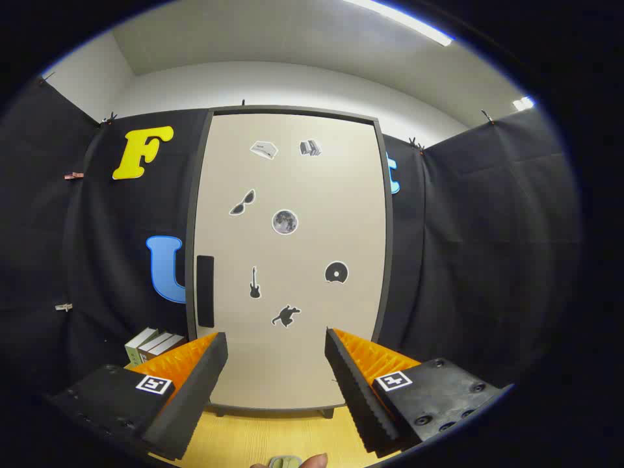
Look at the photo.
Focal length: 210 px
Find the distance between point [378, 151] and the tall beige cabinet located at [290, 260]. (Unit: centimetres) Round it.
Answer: Around 32 cm
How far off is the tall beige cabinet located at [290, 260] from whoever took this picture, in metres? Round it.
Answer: Around 0.36 m
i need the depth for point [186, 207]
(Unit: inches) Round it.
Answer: Around 29 in
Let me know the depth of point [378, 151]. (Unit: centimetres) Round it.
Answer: Around 41 cm
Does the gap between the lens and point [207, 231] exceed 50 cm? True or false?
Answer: False
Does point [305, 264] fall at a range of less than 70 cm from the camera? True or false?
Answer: True
